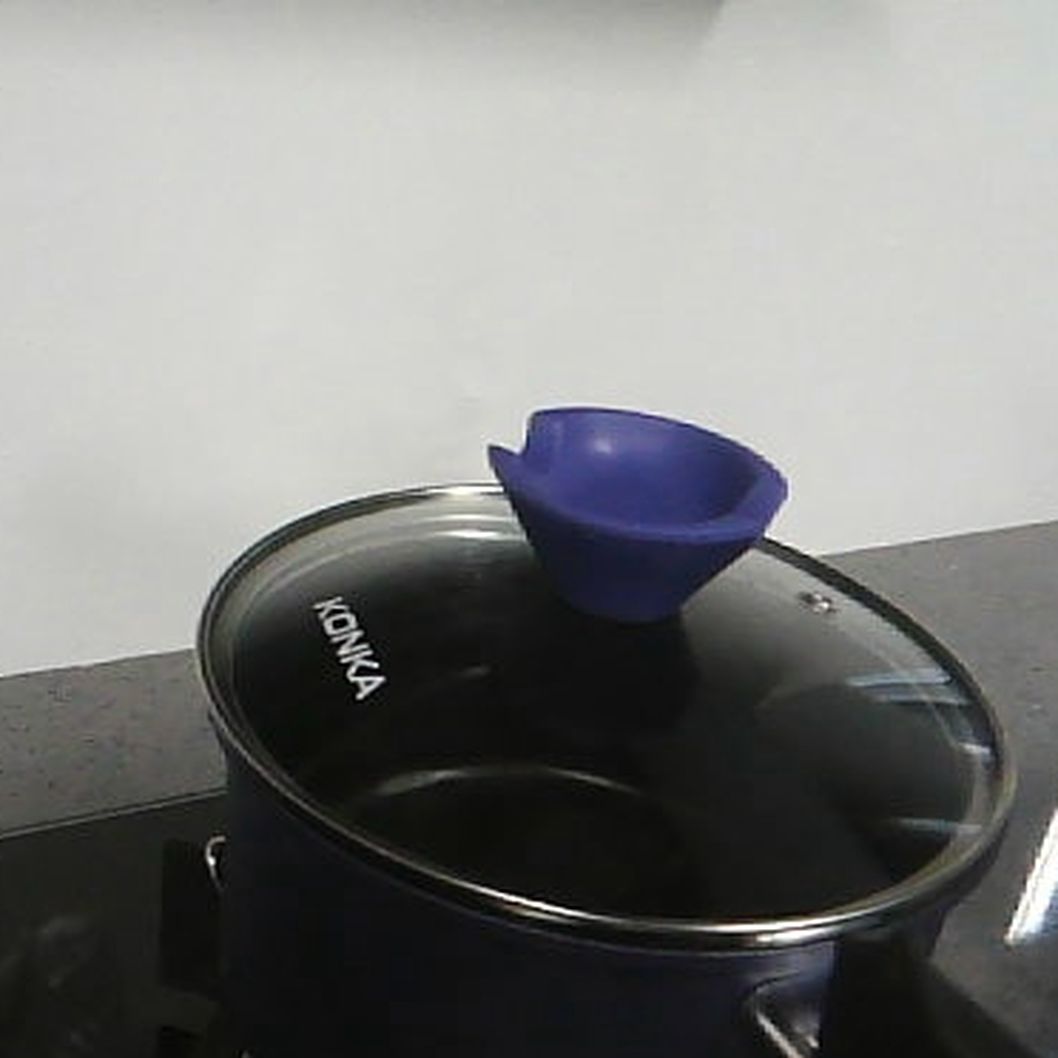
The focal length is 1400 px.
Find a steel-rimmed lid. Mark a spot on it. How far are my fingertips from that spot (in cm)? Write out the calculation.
Where the fingertips would meet: at (477, 1025), depth ≈ 11.6 cm
Steel-rimmed lid: at (345, 666), depth ≈ 28.2 cm
Ahead = object depth - fingertip depth = 28.2 - 11.6 = 16.6 cm
Right of the fingertips ≈ -2.7 cm
Down from the fingertips ≈ -2.5 cm
Distance = √(ahead² + right² + down²) = √(16.6² + (-2.7)² + (-2.5)²) = 17.0 cm
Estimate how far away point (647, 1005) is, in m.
0.226
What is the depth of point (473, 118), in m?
0.511
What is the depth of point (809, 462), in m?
0.680
